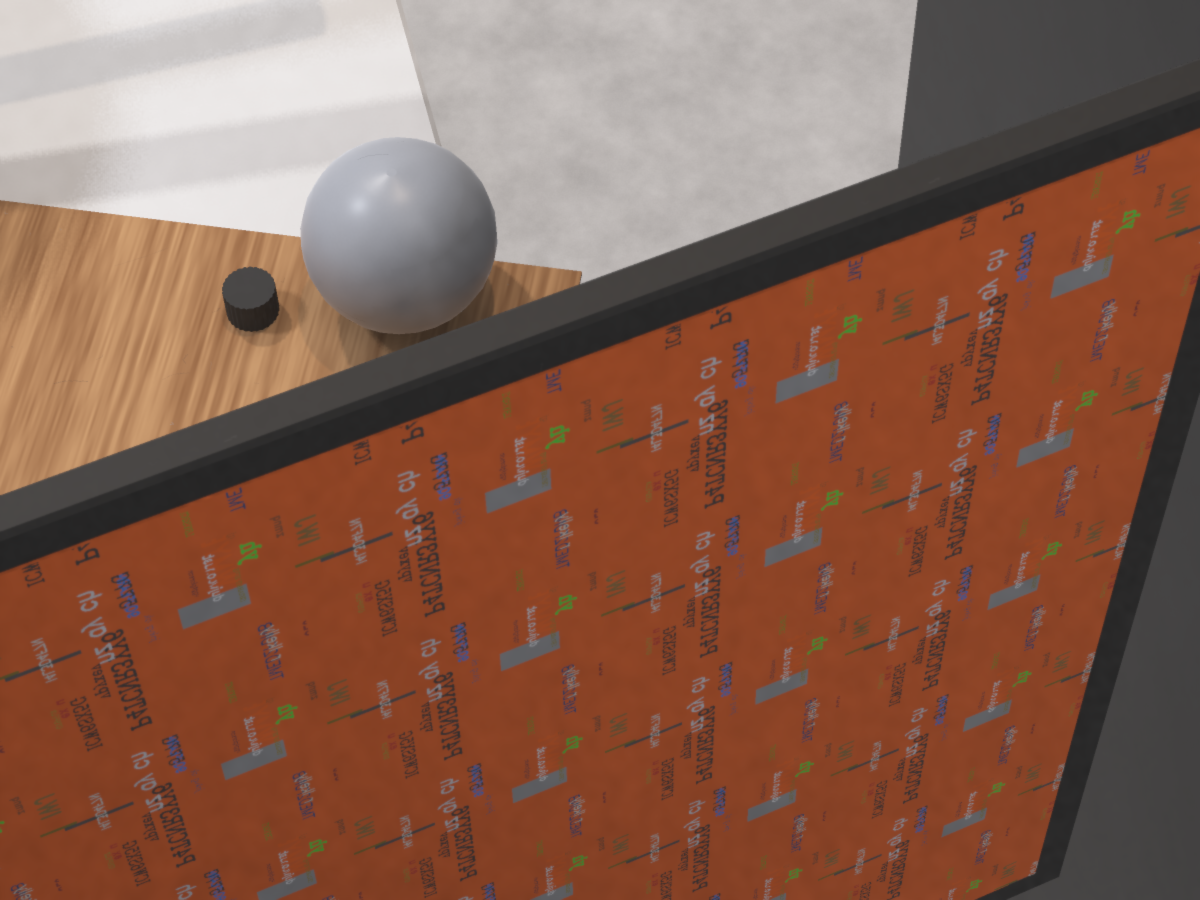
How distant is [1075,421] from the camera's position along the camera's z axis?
1.731 ft

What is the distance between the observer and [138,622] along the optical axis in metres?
0.444

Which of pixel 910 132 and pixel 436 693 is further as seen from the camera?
pixel 910 132

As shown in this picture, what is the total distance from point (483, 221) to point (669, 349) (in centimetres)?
45.5

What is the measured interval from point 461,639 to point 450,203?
1.343ft

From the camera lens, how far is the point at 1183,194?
478 millimetres

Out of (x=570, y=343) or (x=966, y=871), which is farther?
(x=966, y=871)

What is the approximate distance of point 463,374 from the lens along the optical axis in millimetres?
429

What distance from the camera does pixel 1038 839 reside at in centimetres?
69.7

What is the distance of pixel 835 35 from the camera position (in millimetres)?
2266

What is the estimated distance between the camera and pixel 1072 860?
1414 millimetres

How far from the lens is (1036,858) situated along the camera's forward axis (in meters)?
0.707

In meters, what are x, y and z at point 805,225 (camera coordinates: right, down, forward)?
(0.033, -0.036, 0.443)

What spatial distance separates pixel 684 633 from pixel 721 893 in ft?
0.423

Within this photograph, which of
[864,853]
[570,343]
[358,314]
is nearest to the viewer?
[570,343]

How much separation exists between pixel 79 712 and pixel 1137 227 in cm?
20.1

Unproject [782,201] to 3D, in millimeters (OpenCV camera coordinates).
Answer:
(145, -197, 2168)
